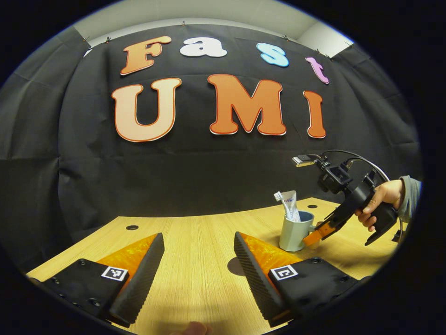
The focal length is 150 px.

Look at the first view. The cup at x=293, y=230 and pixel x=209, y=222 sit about 370 mm from each other.
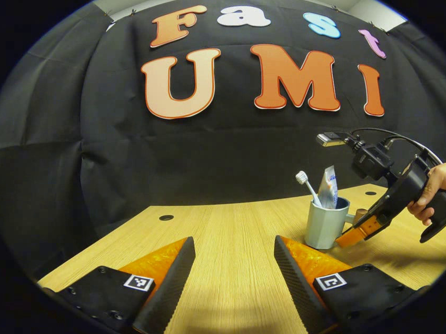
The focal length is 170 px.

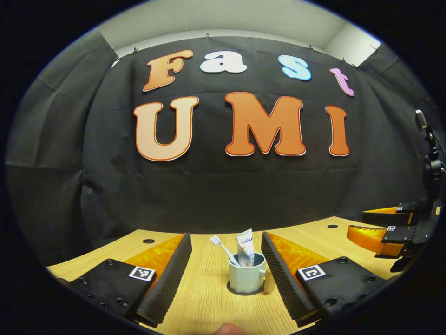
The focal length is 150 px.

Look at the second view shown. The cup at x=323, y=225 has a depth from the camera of 273 mm.
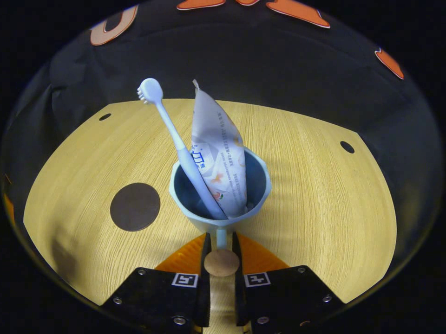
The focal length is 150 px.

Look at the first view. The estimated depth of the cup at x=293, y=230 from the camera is 331 mm.
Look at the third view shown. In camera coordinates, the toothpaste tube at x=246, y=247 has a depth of 274 mm.
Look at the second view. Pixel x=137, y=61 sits 532 mm from the camera.
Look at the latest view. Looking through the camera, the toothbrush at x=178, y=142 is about 110 mm away.
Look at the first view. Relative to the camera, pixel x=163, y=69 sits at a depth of 506 mm.
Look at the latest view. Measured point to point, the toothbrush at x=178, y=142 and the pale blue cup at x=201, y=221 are 70 mm apart.
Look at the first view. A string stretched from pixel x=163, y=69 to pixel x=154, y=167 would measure 529 mm.
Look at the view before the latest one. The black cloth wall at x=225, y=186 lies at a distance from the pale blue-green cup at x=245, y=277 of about 425 mm.
